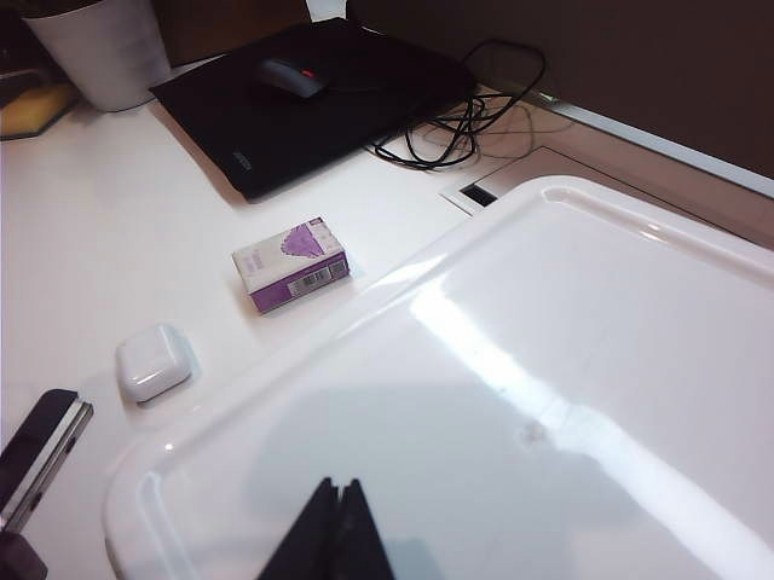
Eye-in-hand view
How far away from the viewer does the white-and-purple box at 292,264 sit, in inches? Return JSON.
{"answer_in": 15.7}
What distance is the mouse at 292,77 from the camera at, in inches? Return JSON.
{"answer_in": 24.1}
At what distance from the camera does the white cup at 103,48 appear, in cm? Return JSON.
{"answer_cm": 71.7}
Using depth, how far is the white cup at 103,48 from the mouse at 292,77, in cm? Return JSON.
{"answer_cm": 29.4}
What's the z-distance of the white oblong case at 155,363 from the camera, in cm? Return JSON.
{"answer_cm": 36.2}
